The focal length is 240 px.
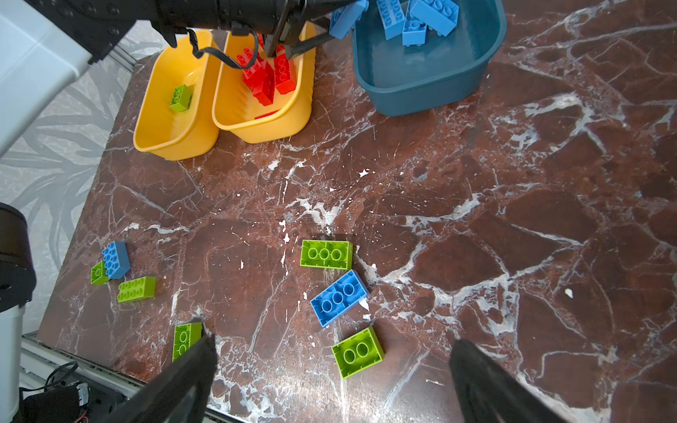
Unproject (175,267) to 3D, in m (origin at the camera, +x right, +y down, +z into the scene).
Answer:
(-0.269, 0.089, 0.417)

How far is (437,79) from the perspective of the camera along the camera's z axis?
0.26 metres

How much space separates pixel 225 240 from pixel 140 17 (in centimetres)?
27.8

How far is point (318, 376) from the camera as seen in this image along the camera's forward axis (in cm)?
28.4

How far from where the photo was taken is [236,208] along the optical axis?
0.40 meters

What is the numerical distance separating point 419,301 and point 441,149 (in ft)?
0.58

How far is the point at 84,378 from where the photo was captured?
41.6cm

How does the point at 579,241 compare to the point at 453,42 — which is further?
the point at 453,42

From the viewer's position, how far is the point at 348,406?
26.4 cm

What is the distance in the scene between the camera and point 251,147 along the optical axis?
42.9cm

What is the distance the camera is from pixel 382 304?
280 millimetres

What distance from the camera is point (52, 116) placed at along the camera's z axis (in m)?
0.60

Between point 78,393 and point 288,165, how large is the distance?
19.43 inches

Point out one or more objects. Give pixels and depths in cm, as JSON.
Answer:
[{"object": "loose blue brick", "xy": [339, 297], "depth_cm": 28.5}, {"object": "desk", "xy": [476, 183], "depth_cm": 27.9}]

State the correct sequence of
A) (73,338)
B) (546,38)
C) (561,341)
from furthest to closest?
(73,338) > (546,38) > (561,341)

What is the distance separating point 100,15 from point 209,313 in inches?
13.31

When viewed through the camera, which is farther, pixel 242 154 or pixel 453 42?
pixel 242 154

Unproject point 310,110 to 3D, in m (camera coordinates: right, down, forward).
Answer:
(-0.031, -0.154, 0.382)
